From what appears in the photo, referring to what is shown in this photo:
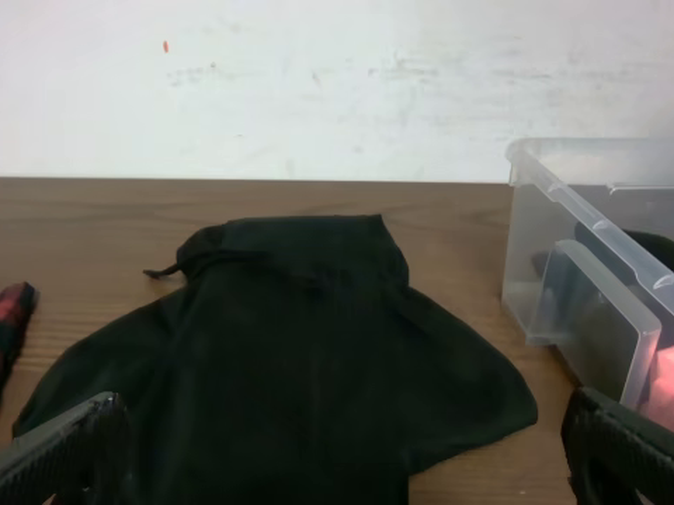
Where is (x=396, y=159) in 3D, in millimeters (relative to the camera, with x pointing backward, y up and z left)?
(-588, 120, -77)

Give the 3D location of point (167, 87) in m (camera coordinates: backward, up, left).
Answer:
(-0.546, 0.198, 0.203)

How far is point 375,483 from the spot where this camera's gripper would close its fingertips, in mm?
154

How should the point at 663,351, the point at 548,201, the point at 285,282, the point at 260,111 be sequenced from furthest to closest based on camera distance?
the point at 260,111 → the point at 285,282 → the point at 548,201 → the point at 663,351

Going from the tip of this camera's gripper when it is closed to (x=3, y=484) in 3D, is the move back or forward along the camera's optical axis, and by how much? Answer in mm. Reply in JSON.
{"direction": "back", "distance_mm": 29}

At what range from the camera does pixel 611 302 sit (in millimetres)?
241

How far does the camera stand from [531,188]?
30.5 centimetres

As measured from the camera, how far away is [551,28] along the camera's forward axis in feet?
1.642

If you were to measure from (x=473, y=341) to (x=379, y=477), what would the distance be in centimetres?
11.8

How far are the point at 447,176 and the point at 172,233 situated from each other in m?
0.350

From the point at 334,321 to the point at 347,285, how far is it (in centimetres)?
4.4

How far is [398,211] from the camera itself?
0.544 meters

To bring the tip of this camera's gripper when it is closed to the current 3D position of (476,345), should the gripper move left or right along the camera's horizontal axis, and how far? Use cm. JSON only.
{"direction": "right", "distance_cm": 9.3}

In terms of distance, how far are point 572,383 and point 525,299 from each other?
0.071 meters

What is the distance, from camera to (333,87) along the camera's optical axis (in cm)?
54.0

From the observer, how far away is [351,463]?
231 millimetres

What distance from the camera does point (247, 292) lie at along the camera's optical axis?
1.088 ft

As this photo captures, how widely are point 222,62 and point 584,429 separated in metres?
0.542

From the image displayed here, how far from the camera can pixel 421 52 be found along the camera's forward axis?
1.695ft

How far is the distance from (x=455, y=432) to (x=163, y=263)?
316 millimetres

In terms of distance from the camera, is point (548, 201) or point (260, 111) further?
point (260, 111)

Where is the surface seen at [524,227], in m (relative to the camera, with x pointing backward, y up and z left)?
(-0.329, 0.018, -0.136)

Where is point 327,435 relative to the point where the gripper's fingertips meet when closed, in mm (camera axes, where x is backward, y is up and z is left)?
(-148, -64, 4)

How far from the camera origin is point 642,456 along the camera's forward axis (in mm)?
67

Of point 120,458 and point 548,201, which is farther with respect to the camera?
point 548,201

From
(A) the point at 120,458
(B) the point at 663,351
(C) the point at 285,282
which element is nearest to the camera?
(A) the point at 120,458
